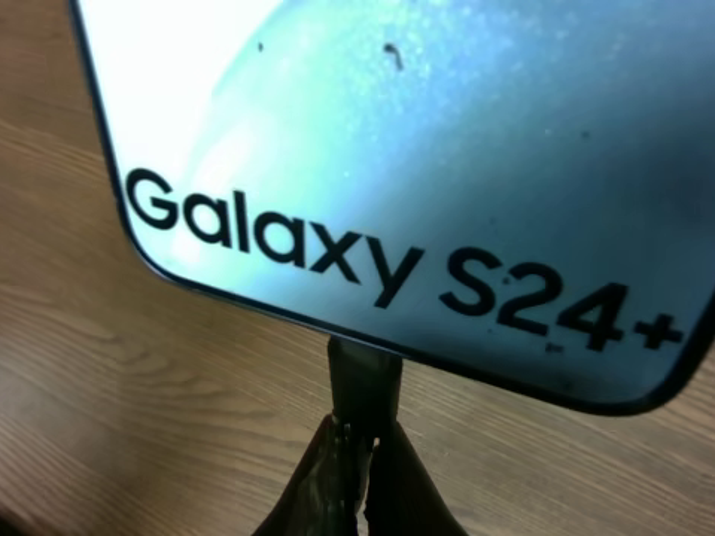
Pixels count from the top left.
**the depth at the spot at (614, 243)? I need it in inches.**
Approximately 2.0 in

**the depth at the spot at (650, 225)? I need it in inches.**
Approximately 1.9 in

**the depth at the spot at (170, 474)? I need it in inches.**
Approximately 17.2 in

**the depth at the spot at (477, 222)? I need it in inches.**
Approximately 2.2 in

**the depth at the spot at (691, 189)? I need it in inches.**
Approximately 1.8 in

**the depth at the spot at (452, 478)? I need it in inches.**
Approximately 14.4 in

